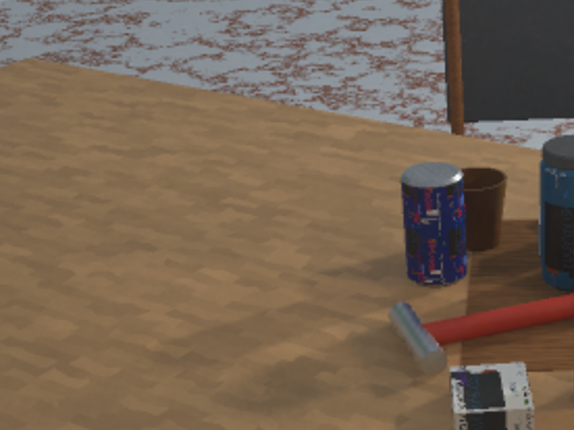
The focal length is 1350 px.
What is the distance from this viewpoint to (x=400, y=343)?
133.4 centimetres

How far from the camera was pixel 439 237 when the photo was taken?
141.4cm

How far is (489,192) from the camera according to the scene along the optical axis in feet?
4.842

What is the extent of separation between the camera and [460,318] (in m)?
1.314

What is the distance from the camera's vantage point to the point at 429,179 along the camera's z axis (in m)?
1.400

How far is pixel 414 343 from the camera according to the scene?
1284 millimetres

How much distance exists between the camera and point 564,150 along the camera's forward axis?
135.4 cm

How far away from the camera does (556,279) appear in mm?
1395

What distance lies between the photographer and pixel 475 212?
1.488 m
